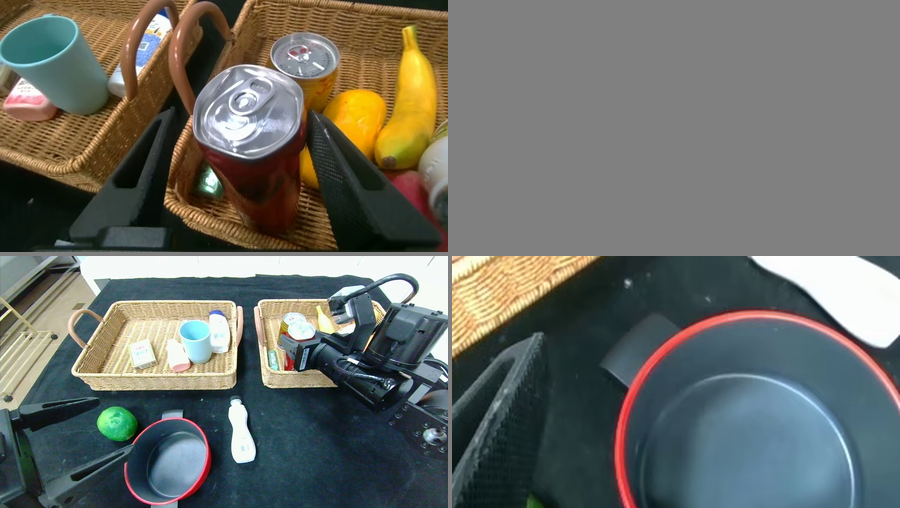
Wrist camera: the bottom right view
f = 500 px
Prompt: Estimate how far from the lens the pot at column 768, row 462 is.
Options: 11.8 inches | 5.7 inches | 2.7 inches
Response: 11.8 inches

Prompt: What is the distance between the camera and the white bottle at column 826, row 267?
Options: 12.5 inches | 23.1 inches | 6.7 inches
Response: 12.5 inches

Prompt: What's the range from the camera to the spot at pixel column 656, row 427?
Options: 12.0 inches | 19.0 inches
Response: 12.0 inches

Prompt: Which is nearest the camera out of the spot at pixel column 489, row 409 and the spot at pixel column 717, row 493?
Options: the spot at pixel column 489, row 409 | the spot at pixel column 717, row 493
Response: the spot at pixel column 489, row 409

